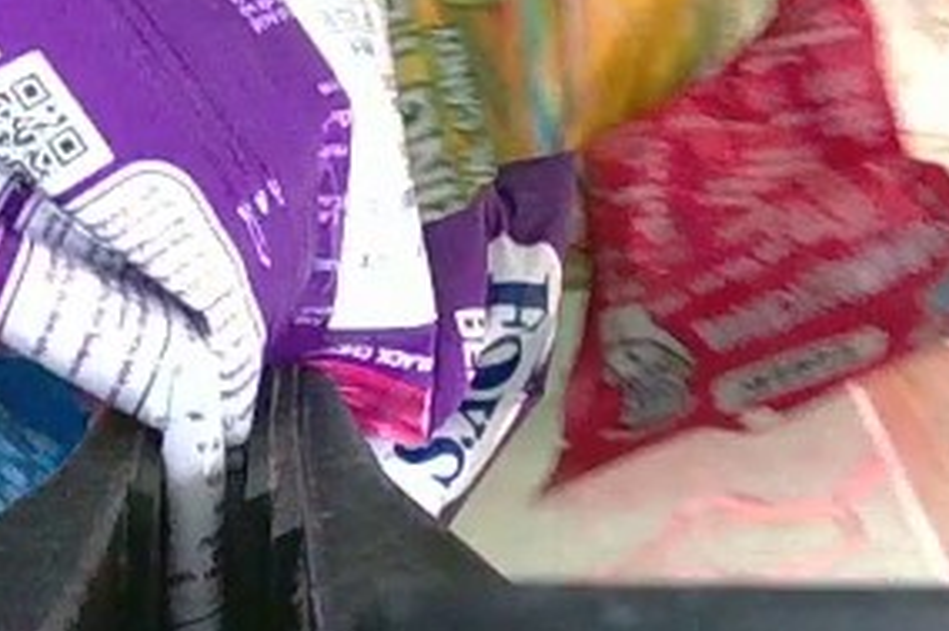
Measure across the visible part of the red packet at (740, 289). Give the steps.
Real size: about 5.8 cm
Edge pixels: (659, 112), (794, 406)
Size in pixels = sqrt((794 - 659)^2 + (406 - 112)^2) = 324 px
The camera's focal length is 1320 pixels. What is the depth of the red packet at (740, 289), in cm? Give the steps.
Distance = focal length * real size / size in pixels = 1320 * 5.8 / 324 = 23.6 cm
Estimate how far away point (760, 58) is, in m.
0.242
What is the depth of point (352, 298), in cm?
13.1
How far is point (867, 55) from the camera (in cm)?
23.1
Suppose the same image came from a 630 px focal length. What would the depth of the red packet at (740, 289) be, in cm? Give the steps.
Distance = focal length * real size / size in pixels = 630 * 5.8 / 324 = 11.3 cm
